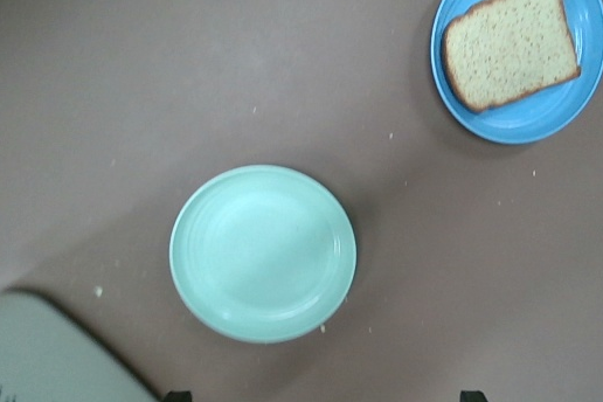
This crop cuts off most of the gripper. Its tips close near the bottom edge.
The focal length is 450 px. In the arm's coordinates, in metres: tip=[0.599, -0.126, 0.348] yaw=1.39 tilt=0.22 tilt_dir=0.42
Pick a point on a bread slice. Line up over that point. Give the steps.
Bread slice: pixel (507, 49)
Where the gripper would land: (306, 202)
Gap right in the image ≈ 0.219 m
Gap up in the image ≈ 0.155 m
Image right, in the arm's axes = (cos(yaw), sin(yaw)) = (cos(1.39), sin(1.39)) = (0.180, 0.984)
Image up, in the arm's axes = (-sin(yaw), cos(yaw)) = (-0.984, 0.180)
Move = gap right · image right + gap up · image up = 0.219 · (0.180, 0.984) + 0.155 · (-0.984, 0.180) = (-0.113, 0.243) m
Goal = tip + move = (0.599, -0.126) + (-0.113, 0.243) = (0.486, 0.117) m
Distance to move = √((-0.113)² + 0.243²) = 0.268 m
Lined up before moving (within 0.02 m)? 0.268 ≥ 0.02, so no
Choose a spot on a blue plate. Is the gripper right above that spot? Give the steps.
Blue plate: pixel (533, 118)
Where the gripper would land: (306, 202)
Gap right in the image ≈ 0.259 m
Gap up in the image ≈ 0.083 m
Image right, in the arm's axes = (cos(yaw), sin(yaw)) = (cos(1.39), sin(1.39)) = (0.180, 0.984)
Image up, in the arm's axes = (-sin(yaw), cos(yaw)) = (-0.984, 0.180)
Move = gap right · image right + gap up · image up = 0.259 · (0.180, 0.984) + 0.083 · (-0.984, 0.180) = (-0.035, 0.270) m
Goal = tip + move = (0.599, -0.126) + (-0.035, 0.270) = (0.564, 0.144) m
Distance to move = √((-0.035)² + 0.270²) = 0.272 m
Lined up (within 0.02 m)? 0.272 ≥ 0.02, so no
